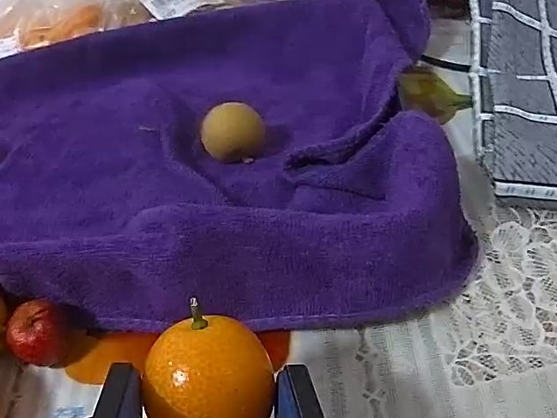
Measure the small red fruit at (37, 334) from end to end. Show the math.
Real size ≈ 2.3 cm
Edge pixels: (37, 300), (37, 365)
Apparent size = 365 - 300 = 65 px
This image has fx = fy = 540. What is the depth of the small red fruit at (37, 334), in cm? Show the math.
Depth = focal length * real size / apparent size = 540 * 2.3 / 65 = 19.1 cm
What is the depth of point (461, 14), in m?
0.323
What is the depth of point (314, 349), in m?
0.166
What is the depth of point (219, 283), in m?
0.162
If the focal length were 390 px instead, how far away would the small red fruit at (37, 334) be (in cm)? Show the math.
Depth = focal length * real size / apparent size = 390 * 2.3 / 65 = 13.8 cm
